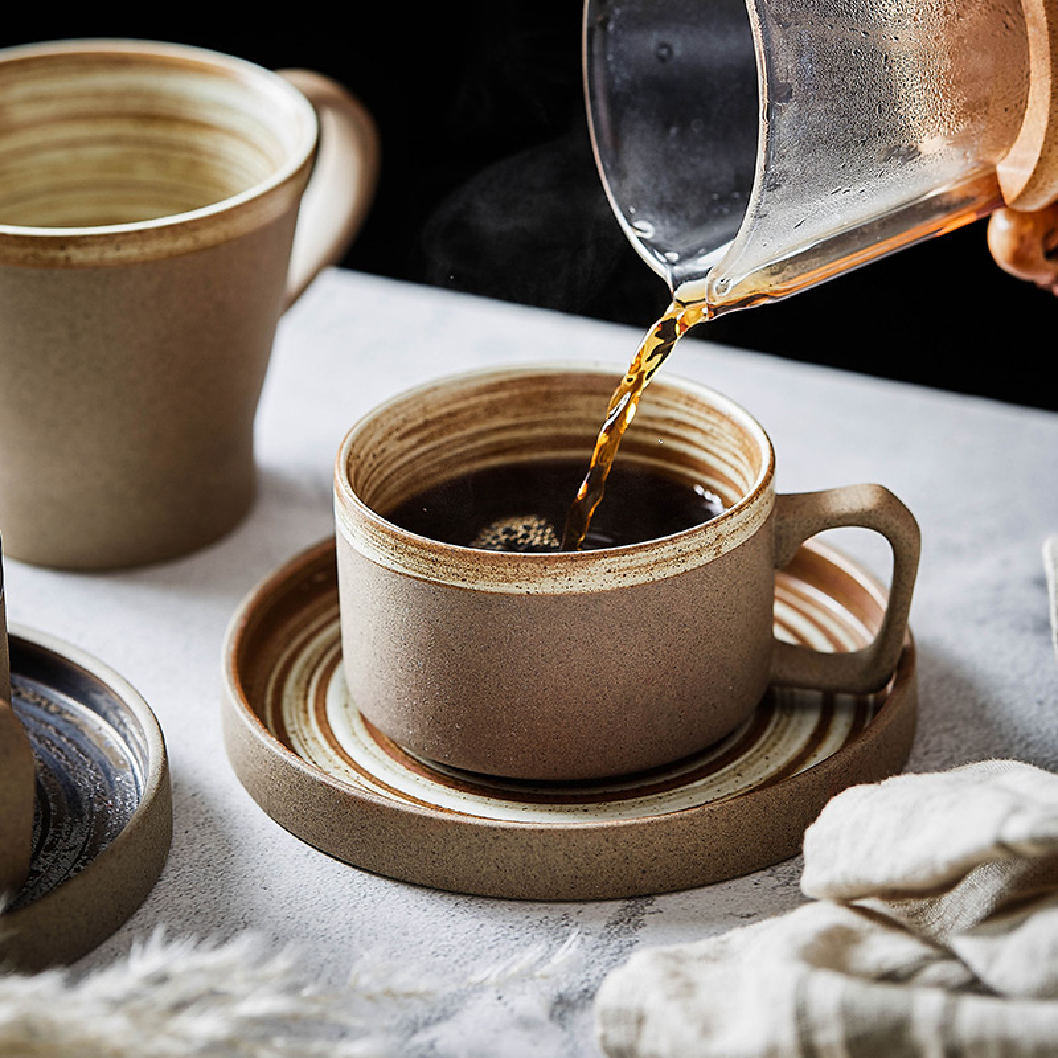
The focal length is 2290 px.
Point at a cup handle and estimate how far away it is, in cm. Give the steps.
Position in the image: (331, 179)
Edges: (288, 306), (341, 86)
Span in the image = sqrt((341 - 288)**2 + (306 - 86)**2) = 226 px
Real span ~ 6.2 cm
Distance from the camera = focal length * real span / span in the image = 2290 * 6.2 / 226 = 62.8 cm
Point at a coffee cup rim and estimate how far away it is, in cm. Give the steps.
Position in the image: (552, 564)
Edges: (337, 516), (774, 504)
Span in the image = sqrt((774 - 337)**2 + (516 - 504)**2) = 437 px
Real span ~ 8.6 cm
Distance from the camera = focal length * real span / span in the image = 2290 * 8.6 / 437 = 45.1 cm
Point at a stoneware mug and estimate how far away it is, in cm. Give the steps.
Position in the image: (585, 607)
Edges: (339, 579), (910, 591)
Span in the image = sqrt((910 - 339)**2 + (591 - 579)**2) = 571 px
Real span ~ 11.6 cm
Distance from the camera = focal length * real span / span in the image = 2290 * 11.6 / 571 = 46.5 cm
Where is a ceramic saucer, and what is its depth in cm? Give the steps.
Position in the image: (550, 821)
Edges: (228, 753), (905, 758)
Span in the image = sqrt((905 - 228)**2 + (758 - 753)**2) = 677 px
Real span ~ 14.0 cm
Distance from the camera = focal length * real span / span in the image = 2290 * 14.0 / 677 = 47.4 cm
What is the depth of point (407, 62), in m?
0.826
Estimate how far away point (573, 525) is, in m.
0.513
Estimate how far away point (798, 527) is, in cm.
48.2
